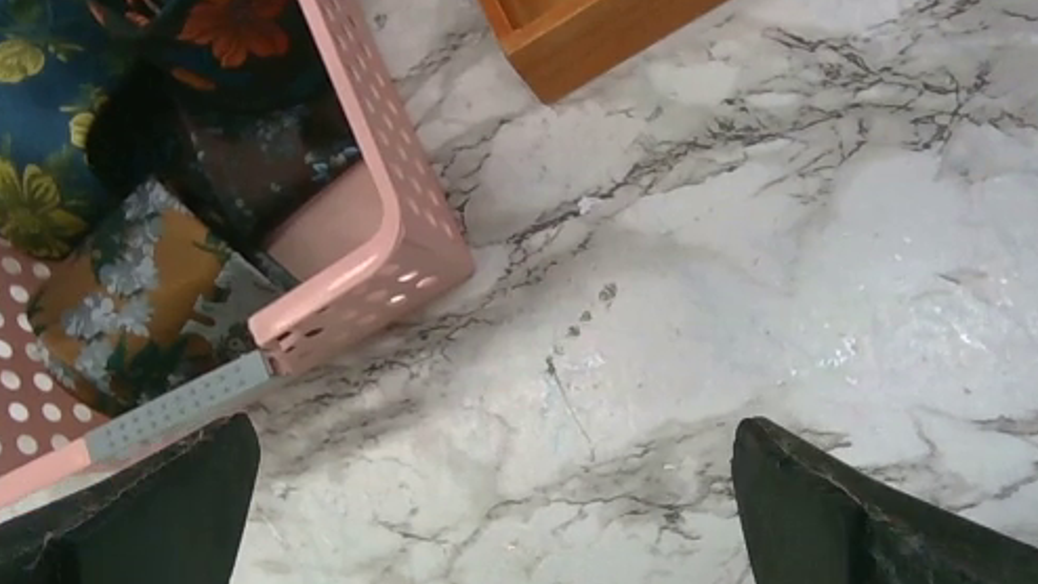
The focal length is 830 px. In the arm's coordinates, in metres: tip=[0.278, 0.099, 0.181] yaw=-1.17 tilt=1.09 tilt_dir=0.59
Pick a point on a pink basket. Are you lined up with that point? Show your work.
Pink basket: at (377, 251)
Spot straight below the gripper: (665, 461)
Error right in the image ≈ -0.069 m
Error up in the image ≈ 0.064 m
Image right, in the arm's axes = (cos(yaw), sin(yaw)) = (cos(-1.17), sin(-1.17)) = (0.390, -0.921)
Image up, in the arm's axes = (-sin(yaw), cos(yaw)) = (0.921, 0.390)
Move = error right × image right + error up × image up = -0.069 × (0.390, -0.921) + 0.064 × (0.921, 0.390) = (0.032, 0.089) m
Goal = tip + move = (0.278, 0.099) + (0.032, 0.089) = (0.310, 0.188) m
Distance to move = √(0.032² + 0.089²) = 0.095 m
Lined up (within 0.02 m)? 0.095 ≥ 0.02, so no
